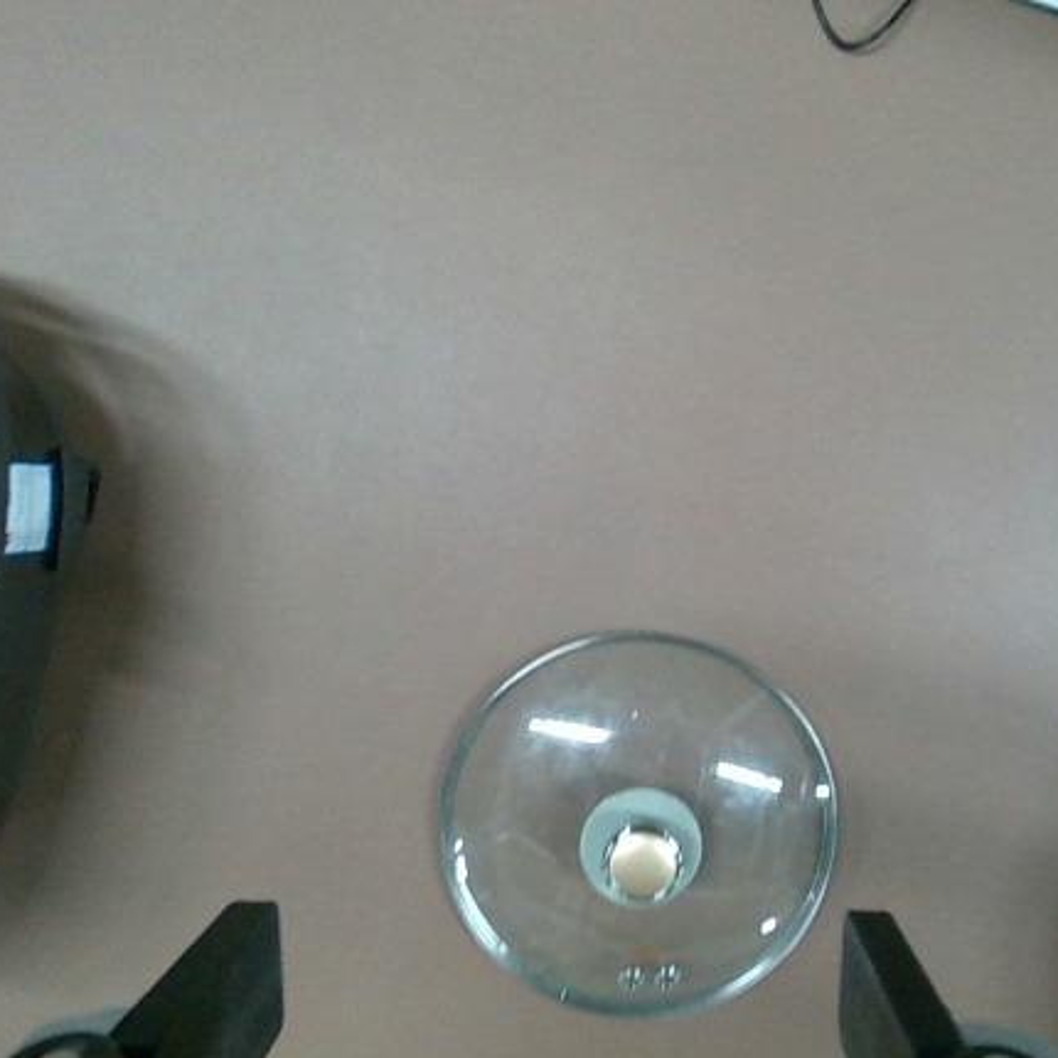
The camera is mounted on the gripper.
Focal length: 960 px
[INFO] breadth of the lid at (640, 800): 9 in
